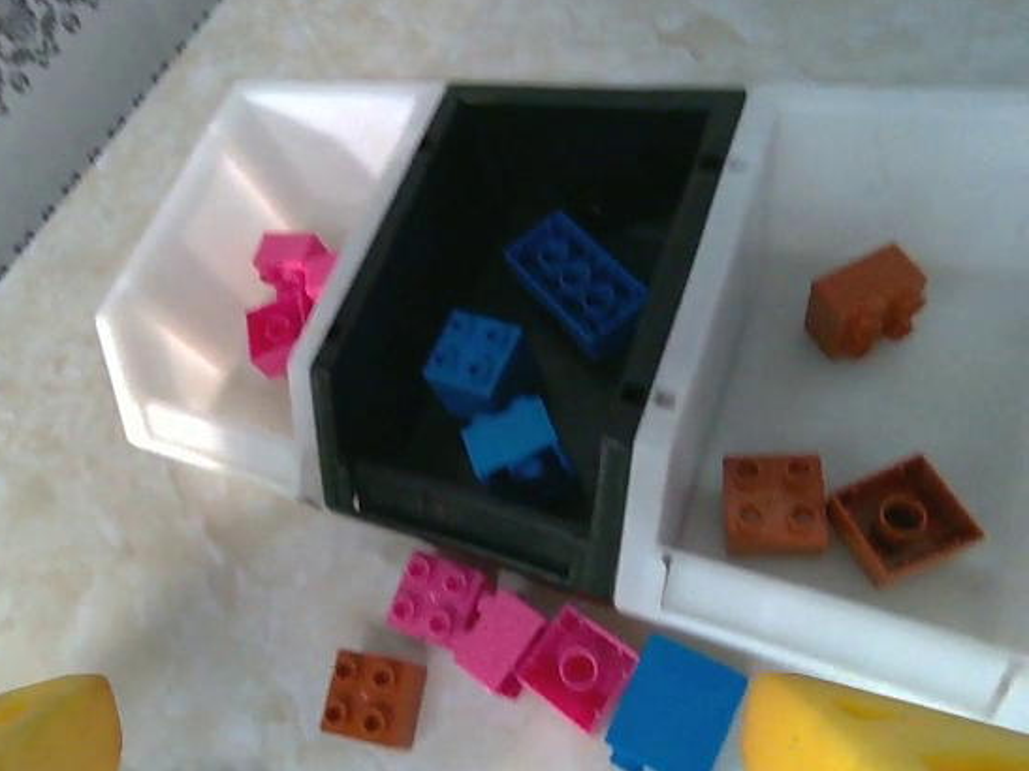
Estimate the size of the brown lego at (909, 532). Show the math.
Actual span ~ 3.1 cm
Opposite edges: (878, 473), (927, 565)
Span in pixels = sqrt((927 - 878)**2 + (565 - 473)**2) = 104 px
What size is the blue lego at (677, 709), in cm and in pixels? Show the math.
Actual span ~ 3.8 cm
Opposite edges: (651, 768), (702, 655)
Span in pixels = sqrt((702 - 651)**2 + (768 - 655)**2) = 124 px
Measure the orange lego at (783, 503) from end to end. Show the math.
Actual span ~ 3.2 cm
Opposite edges: (723, 505), (822, 502)
Span in pixels = sqrt((822 - 723)**2 + (505 - 502)**2) = 99 px
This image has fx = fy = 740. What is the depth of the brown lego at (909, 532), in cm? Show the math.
Distance from the camera = focal length * actual span / span in pixels = 740 * 3.1 / 104 = 22.1 cm
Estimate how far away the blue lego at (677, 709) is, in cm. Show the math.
Distance from the camera = focal length * actual span / span in pixels = 740 * 3.8 / 124 = 22.7 cm
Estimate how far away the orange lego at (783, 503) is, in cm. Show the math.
Distance from the camera = focal length * actual span / span in pixels = 740 * 3.2 / 99 = 23.9 cm
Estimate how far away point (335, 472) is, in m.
0.29
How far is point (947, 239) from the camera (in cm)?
26.9
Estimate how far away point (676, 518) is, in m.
0.25
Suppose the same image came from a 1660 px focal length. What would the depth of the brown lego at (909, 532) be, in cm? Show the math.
Distance from the camera = focal length * actual span / span in pixels = 1660 * 3.1 / 104 = 49.5 cm
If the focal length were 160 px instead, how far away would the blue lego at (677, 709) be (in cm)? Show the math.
Distance from the camera = focal length * actual span / span in pixels = 160 * 3.8 / 124 = 4.9 cm
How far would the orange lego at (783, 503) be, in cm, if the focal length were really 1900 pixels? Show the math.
Distance from the camera = focal length * actual span / span in pixels = 1900 * 3.2 / 99 = 61.4 cm
